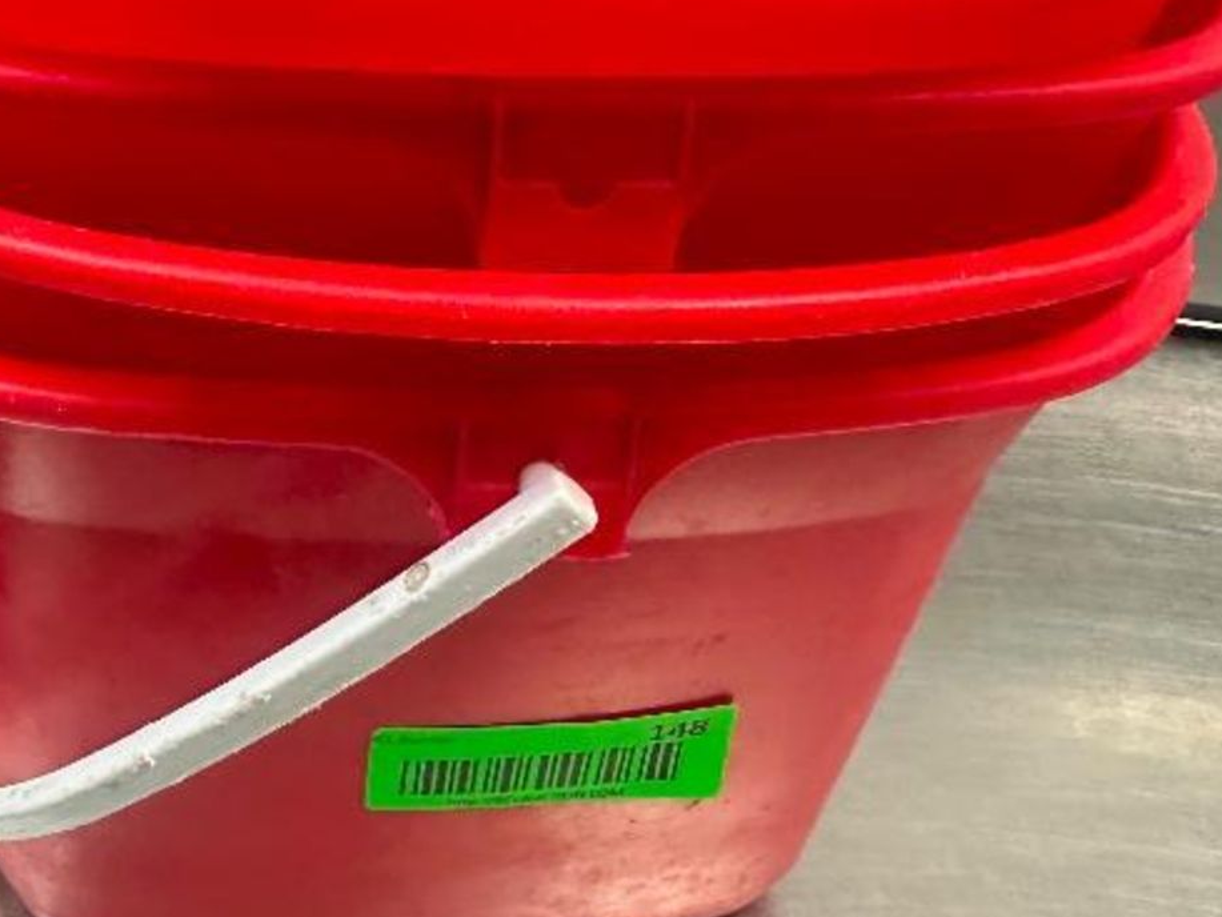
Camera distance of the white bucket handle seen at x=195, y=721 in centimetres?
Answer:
39.3 centimetres
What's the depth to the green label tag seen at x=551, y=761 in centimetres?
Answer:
44.9 centimetres
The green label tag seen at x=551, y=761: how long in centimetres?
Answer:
7.4 centimetres
